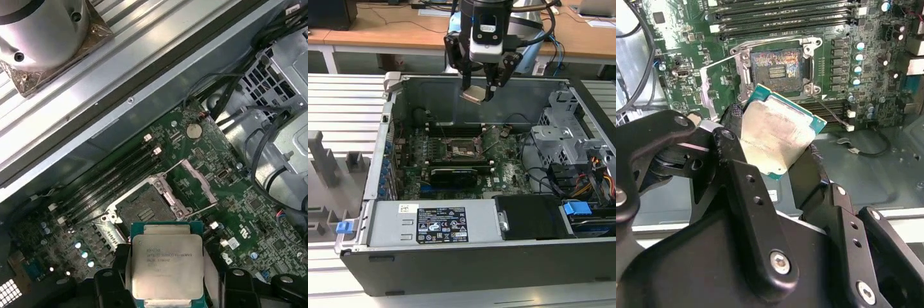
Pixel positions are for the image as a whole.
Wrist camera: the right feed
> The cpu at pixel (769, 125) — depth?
14.0 centimeters
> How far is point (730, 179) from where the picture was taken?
8.4 centimeters
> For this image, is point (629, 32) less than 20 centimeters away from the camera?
no
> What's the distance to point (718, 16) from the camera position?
25.2 centimeters
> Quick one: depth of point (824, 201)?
11.5 centimeters
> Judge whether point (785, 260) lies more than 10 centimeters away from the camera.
no
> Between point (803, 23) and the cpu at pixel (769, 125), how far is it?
18.3 centimeters
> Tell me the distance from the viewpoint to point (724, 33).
26.9 centimeters
